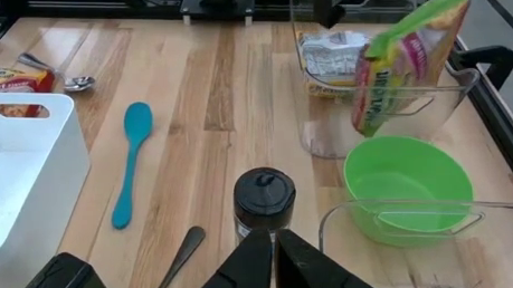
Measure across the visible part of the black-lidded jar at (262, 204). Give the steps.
Physical span ≈ 4.1 cm
Edge pixels: (234, 206), (293, 202)
Span in pixels = √((293 − 234)² + (206 − 202)²) = 59 px
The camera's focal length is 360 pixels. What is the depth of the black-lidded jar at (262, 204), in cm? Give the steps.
Distance from the camera = focal length × physical span / span in pixels = 360 × 4.1 / 59 = 25.0 cm
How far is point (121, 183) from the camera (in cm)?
40.0
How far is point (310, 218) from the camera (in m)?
0.370
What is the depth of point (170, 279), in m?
0.326
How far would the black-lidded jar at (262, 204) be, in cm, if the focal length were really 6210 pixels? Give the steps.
Distance from the camera = focal length × physical span / span in pixels = 6210 × 4.1 / 59 = 431.5 cm
